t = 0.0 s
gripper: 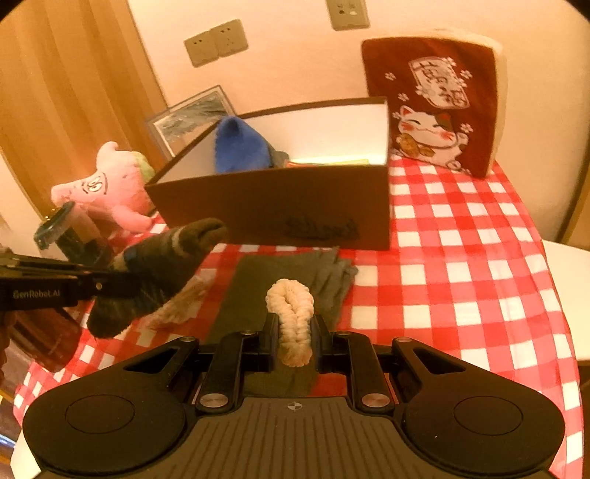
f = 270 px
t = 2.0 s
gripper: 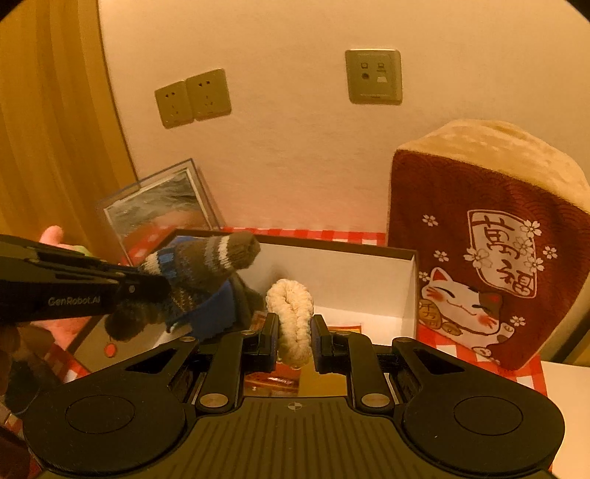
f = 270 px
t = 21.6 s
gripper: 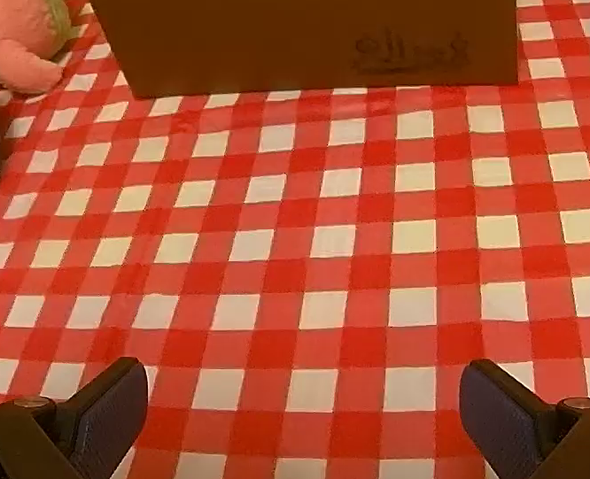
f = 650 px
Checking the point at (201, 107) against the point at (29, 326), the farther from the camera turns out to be the point at (201, 107).
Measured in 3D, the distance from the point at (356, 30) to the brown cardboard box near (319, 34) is twenty-nine millimetres.
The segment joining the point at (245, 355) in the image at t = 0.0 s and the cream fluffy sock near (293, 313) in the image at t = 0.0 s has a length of fifty-four millimetres.
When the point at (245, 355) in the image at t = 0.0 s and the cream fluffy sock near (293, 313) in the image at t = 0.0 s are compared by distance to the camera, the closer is the point at (245, 355) in the image at t = 0.0 s.
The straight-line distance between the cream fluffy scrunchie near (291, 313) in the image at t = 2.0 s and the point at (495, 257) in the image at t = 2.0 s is two hundred eight millimetres.
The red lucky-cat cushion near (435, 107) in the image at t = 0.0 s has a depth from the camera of three hundred forty-four millimetres.
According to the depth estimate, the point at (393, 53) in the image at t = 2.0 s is three hundred fourteen millimetres from the camera.
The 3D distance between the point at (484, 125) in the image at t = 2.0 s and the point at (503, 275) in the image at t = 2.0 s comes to two hundred two millimetres.
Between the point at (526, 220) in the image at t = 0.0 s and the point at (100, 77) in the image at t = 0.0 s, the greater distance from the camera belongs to the point at (100, 77) in the image at t = 0.0 s.
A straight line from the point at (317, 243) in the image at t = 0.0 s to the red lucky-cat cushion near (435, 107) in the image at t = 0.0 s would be two hundred eighty-seven millimetres long.
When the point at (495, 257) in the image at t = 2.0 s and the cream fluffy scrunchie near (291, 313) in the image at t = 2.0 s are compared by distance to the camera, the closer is the cream fluffy scrunchie near (291, 313) in the image at t = 2.0 s.
